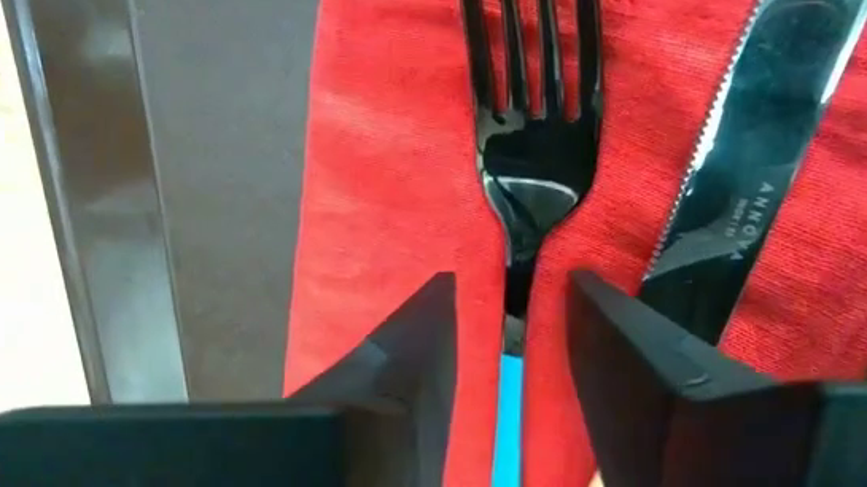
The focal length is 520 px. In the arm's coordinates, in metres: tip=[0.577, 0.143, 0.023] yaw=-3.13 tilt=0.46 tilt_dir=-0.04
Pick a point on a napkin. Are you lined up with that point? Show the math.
Napkin: pixel (398, 222)
Spot straight below the gripper: (509, 290)
Gap right in the picture ≈ -0.027 m
Gap up in the picture ≈ 0.011 m
Picture right, in the arm's axes = (cos(yaw), sin(yaw)) = (cos(-3.13), sin(-3.13)) = (-1.000, -0.012)
Picture up, in the arm's axes = (-sin(yaw), cos(yaw)) = (0.012, -1.000)
Move = gap right × picture right + gap up × picture up = -0.027 × (-1.000, -0.012) + 0.011 × (0.012, -1.000) = (0.027, -0.011) m
Target = tip + move = (0.577, 0.143) + (0.027, -0.011) = (0.604, 0.132) m
Distance to move = √(0.027² + (-0.011)²) = 0.029 m
Lined up (within 0.02 m)? 0.029 ≥ 0.02, so no
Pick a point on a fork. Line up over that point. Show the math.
Fork: pixel (536, 144)
Spot straight below the gripper: (509, 290)
Gap right in the picture ≈ 0.004 m
Gap up in the picture ≈ 0.032 m
Picture right, in the arm's axes = (cos(yaw), sin(yaw)) = (cos(-3.13), sin(-3.13)) = (-1.000, -0.012)
Picture up, in the arm's axes = (-sin(yaw), cos(yaw)) = (0.012, -1.000)
Move = gap right × picture right + gap up × picture up = 0.004 × (-1.000, -0.012) + 0.032 × (0.012, -1.000) = (-0.004, -0.032) m
Target = tip + move = (0.577, 0.143) + (-0.004, -0.032) = (0.573, 0.111) m
Distance to move = √((-0.004)² + (-0.032)²) = 0.032 m
Lined up to begin with (within 0.02 m)? 0.032 ≥ 0.02, so no
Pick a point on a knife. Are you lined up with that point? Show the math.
Knife: pixel (812, 10)
Spot straight below the gripper: (509, 290)
Gap right in the picture ≈ 0.045 m
Gap up in the picture ≈ 0.056 m
Picture right, in the arm's axes = (cos(yaw), sin(yaw)) = (cos(-3.13), sin(-3.13)) = (-1.000, -0.012)
Picture up, in the arm's axes = (-sin(yaw), cos(yaw)) = (0.012, -1.000)
Move = gap right × picture right + gap up × picture up = 0.045 × (-1.000, -0.012) + 0.056 × (0.012, -1.000) = (-0.044, -0.057) m
Target = tip + move = (0.577, 0.143) + (-0.044, -0.057) = (0.533, 0.086) m
Distance to move = √((-0.044)² + (-0.057)²) = 0.072 m
Lined up (within 0.02 m)? 0.072 ≥ 0.02, so no
